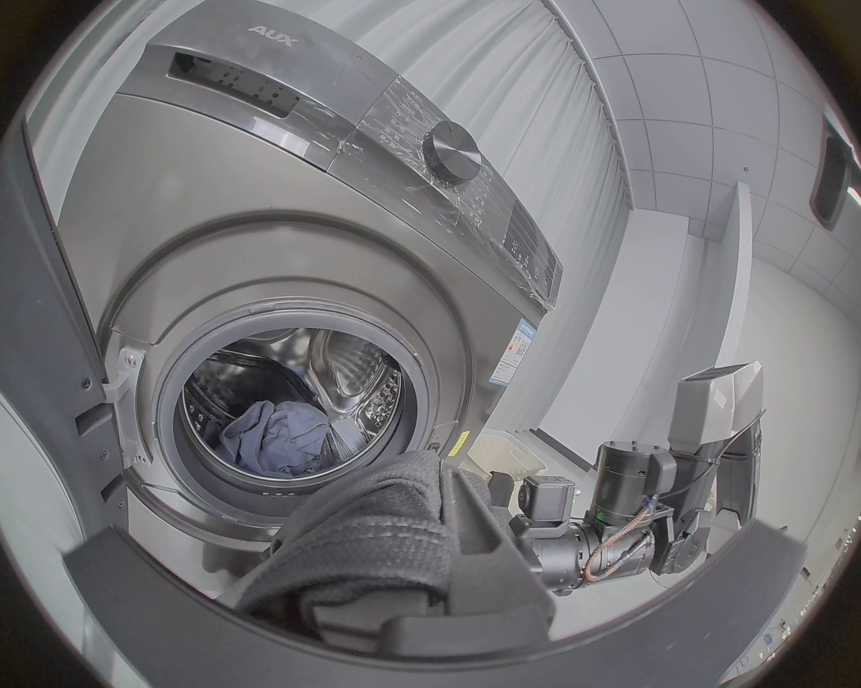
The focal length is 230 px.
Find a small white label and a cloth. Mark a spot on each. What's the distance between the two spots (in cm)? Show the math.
Small white label: pixel (521, 337), depth ≈ 36.3 cm
Cloth: pixel (270, 440), depth ≈ 36.5 cm
Offset across the image ≈ 48.7 cm
Depth offset = 36.5 - 36.3 = 0.2 cm
Distance = √(offset across the image² + depth offset²) = √(48.7² + 0.2²) = 48.7 cm
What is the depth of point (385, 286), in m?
0.217
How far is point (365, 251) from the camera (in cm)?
19.2
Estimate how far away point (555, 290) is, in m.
0.360
